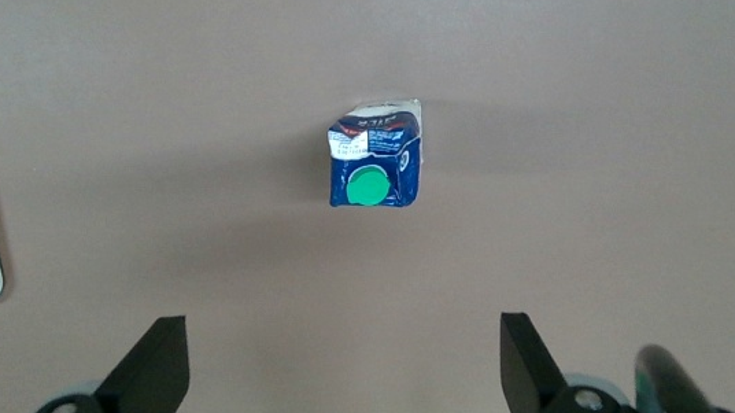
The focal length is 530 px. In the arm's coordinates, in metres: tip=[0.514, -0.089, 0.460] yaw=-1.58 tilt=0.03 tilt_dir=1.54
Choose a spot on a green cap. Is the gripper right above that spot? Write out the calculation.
Green cap: at (368, 185)
Spot straight below the gripper: (372, 167)
Error right in the picture ≈ -0.003 m
Error up in the picture ≈ -0.015 m
Picture right, in the arm's axes = (cos(yaw), sin(yaw)) = (cos(-1.58), sin(-1.58)) = (-0.009, -1.000)
Picture up, in the arm's axes = (-sin(yaw), cos(yaw)) = (1.000, -0.009)
Move = error right × picture right + error up × picture up = -0.003 × (-0.009, -1.000) + (-0.015) × (1.000, -0.009) = (-0.015, 0.003) m
New position = tip + move = (0.514, -0.089) + (-0.015, 0.003) = (0.499, -0.086) m
Distance to move = √((-0.015)² + 0.003²) = 0.015 m
Lined up (within 0.02 m)? 0.015 < 0.02, so yes
